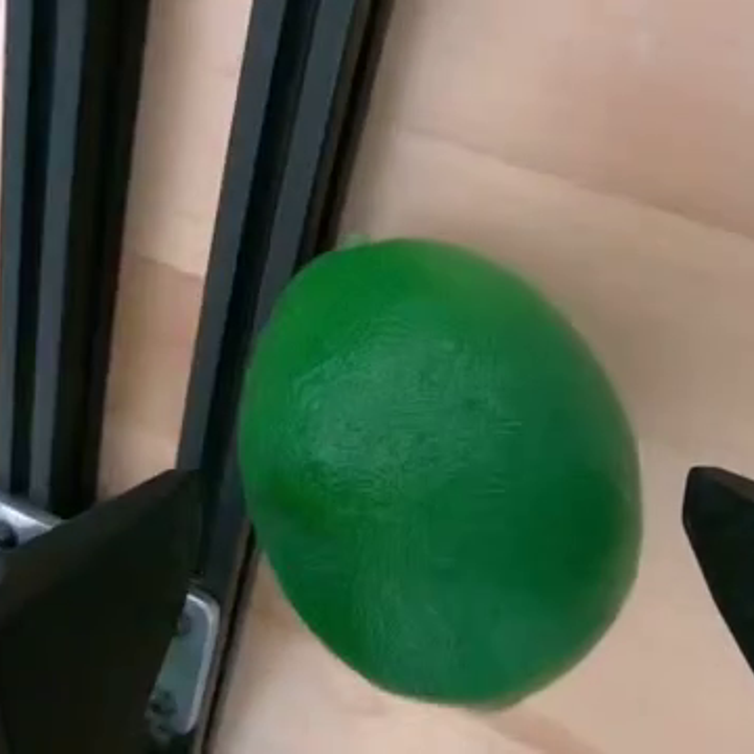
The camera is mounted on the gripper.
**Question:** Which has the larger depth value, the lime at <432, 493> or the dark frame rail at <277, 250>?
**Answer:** The dark frame rail is farther.

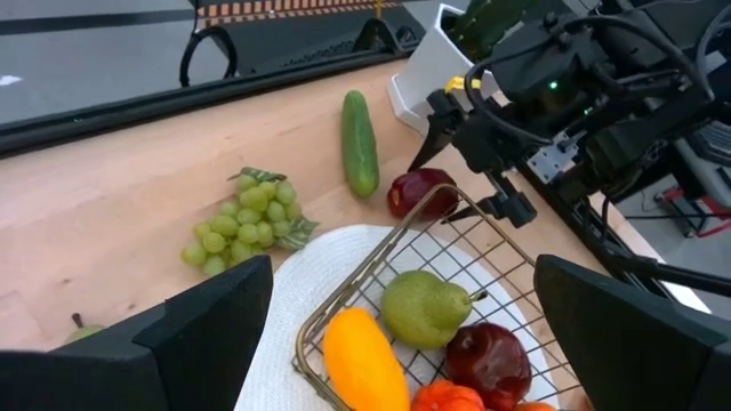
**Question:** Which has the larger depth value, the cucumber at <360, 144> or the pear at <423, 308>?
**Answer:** The cucumber is farther.

